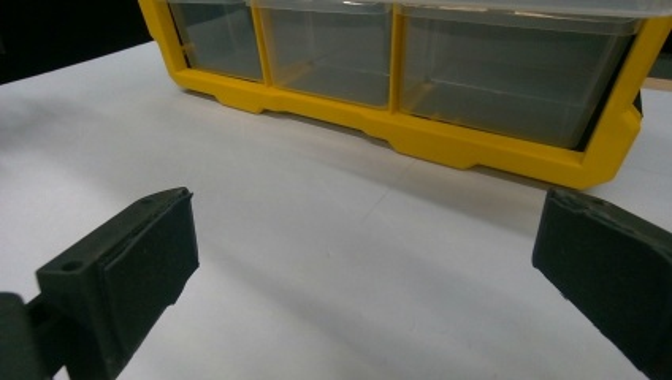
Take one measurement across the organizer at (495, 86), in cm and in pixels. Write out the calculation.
True size ≈ 32.2 cm
Edge pixels: (210, 94), (636, 94)
Apparent size = 636 − 210 = 426 px
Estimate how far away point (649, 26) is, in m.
0.146
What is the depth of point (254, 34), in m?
0.282
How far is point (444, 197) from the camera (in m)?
0.213
